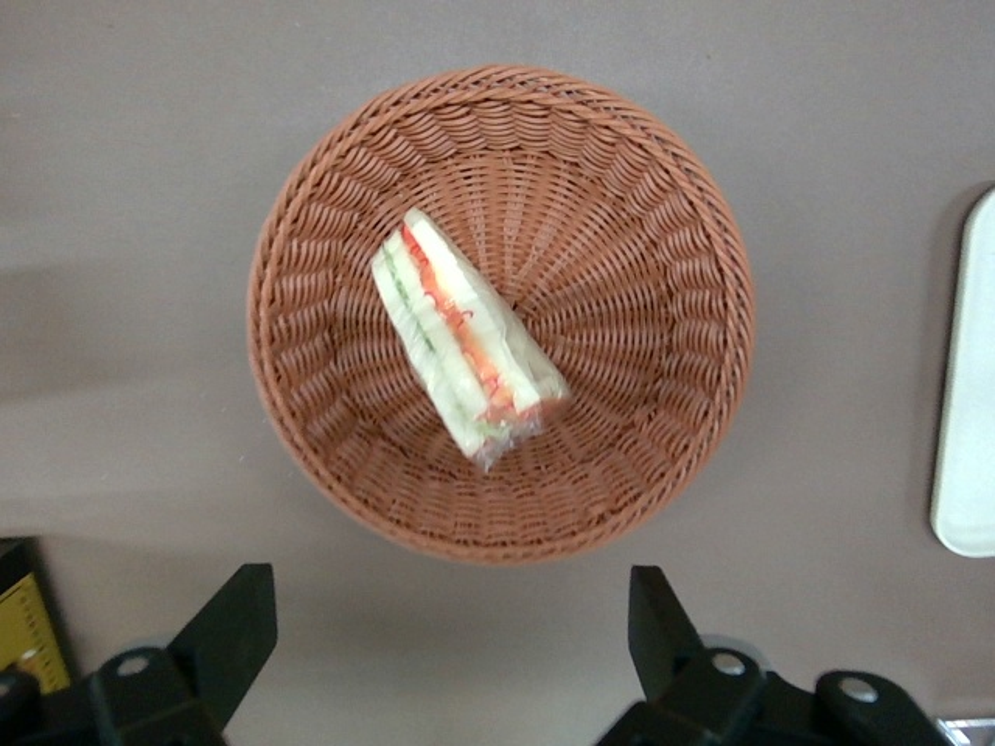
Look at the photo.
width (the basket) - 29 cm
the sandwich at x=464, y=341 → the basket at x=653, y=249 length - 15 cm
